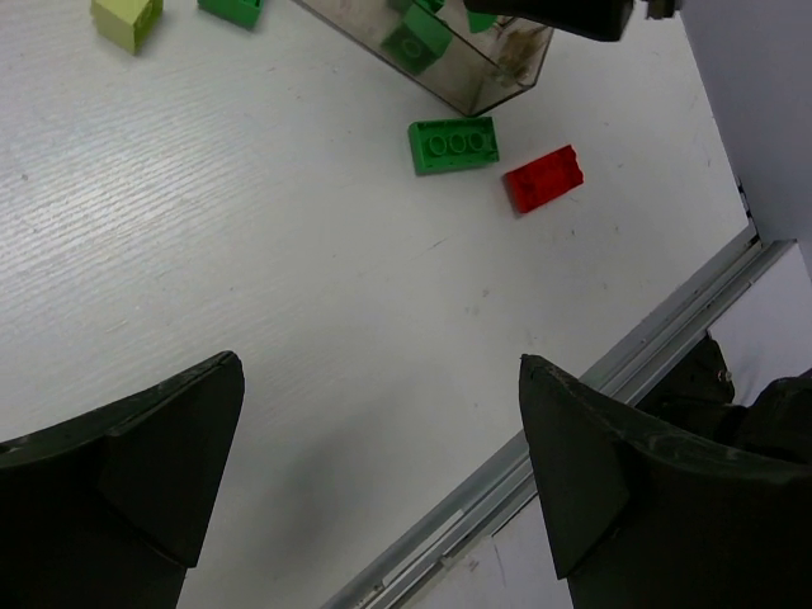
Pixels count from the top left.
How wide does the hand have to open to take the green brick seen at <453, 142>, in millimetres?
Close to 36 millimetres.
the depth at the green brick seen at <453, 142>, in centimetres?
Maybe 34.2 centimetres.
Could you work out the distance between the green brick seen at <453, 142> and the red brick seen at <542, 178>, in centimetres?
Somewhere around 7.2 centimetres.
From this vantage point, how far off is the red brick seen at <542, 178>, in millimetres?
It's 362 millimetres away.
